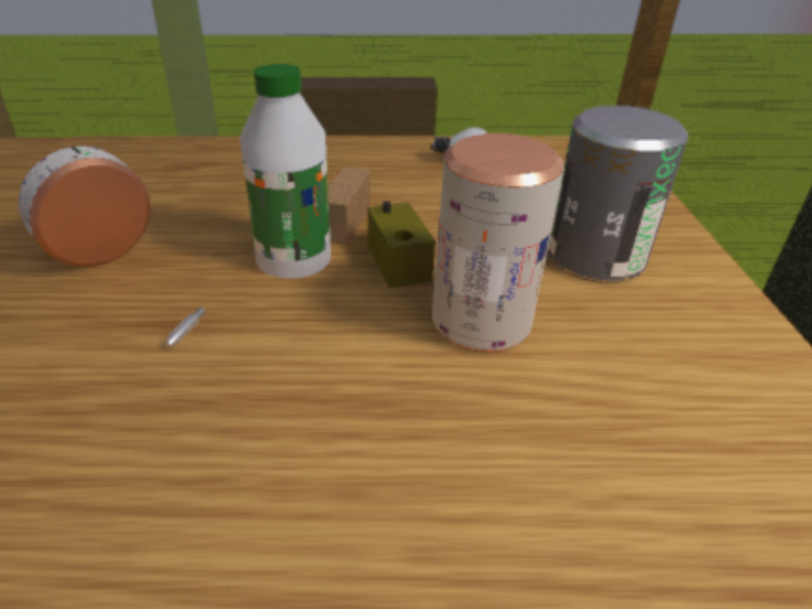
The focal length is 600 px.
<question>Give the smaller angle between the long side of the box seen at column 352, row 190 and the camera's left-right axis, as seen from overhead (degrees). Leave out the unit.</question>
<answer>76</answer>
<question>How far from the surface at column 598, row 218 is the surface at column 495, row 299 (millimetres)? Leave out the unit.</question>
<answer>116</answer>
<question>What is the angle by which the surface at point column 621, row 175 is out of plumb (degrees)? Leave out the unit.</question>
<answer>0</answer>
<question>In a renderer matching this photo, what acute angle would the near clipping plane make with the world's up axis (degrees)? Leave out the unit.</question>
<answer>37</answer>
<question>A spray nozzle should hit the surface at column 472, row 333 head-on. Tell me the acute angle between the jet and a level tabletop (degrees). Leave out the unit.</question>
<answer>0</answer>
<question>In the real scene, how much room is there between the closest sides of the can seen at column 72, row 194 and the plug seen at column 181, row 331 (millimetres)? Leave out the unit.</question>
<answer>101</answer>
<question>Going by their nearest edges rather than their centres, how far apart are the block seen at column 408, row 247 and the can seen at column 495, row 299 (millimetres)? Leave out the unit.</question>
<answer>23</answer>
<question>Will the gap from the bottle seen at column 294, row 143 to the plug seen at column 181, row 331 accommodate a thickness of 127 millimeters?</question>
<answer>No.</answer>
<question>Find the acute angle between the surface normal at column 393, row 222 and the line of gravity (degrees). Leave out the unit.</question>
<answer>3</answer>
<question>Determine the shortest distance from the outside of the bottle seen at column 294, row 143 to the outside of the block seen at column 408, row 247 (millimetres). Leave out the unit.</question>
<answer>31</answer>
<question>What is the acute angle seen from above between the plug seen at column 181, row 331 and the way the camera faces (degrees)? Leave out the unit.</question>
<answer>17</answer>
